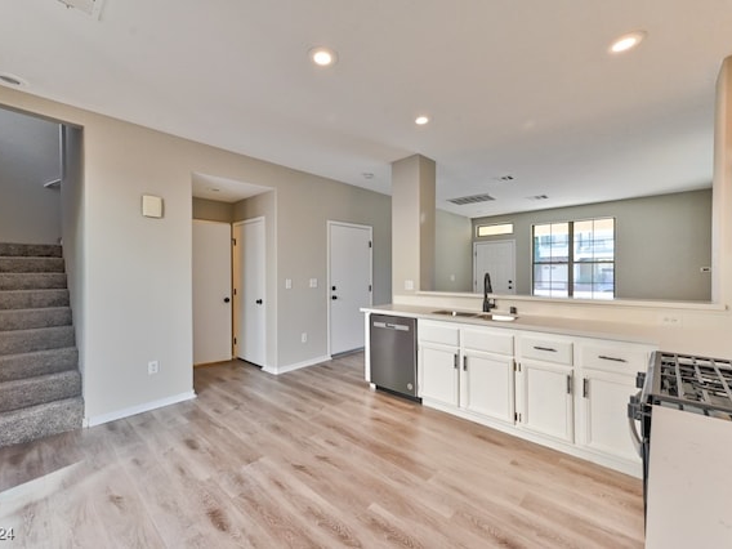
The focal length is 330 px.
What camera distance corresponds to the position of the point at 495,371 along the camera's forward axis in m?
2.74

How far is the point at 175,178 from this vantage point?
3.25m

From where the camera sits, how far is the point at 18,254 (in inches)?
153

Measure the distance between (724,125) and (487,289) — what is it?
6.09 ft

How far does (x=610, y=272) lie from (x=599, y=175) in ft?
8.79

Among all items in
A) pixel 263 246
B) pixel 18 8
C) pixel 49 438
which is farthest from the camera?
pixel 263 246

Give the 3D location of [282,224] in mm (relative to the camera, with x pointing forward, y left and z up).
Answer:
(4199, 1087, 640)

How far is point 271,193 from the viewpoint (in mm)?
4177

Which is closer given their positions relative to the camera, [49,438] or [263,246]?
[49,438]

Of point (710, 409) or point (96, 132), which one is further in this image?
point (96, 132)

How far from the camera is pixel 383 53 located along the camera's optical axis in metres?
2.06

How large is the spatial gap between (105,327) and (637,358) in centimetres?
405

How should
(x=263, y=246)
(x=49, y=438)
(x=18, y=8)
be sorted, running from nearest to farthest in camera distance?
(x=18, y=8) < (x=49, y=438) < (x=263, y=246)

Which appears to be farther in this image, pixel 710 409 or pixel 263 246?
pixel 263 246

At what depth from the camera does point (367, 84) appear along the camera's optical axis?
2401 millimetres

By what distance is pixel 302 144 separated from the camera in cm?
351

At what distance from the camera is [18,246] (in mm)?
3877

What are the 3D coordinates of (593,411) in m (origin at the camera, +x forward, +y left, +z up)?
(2.29, -1.52, -0.93)

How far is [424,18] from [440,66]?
459 millimetres

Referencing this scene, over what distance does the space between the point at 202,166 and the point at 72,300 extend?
194 centimetres

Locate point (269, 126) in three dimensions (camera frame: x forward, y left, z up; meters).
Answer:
(3.07, 0.92, 1.39)

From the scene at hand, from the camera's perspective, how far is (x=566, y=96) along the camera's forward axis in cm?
261

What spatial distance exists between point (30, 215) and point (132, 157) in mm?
2778
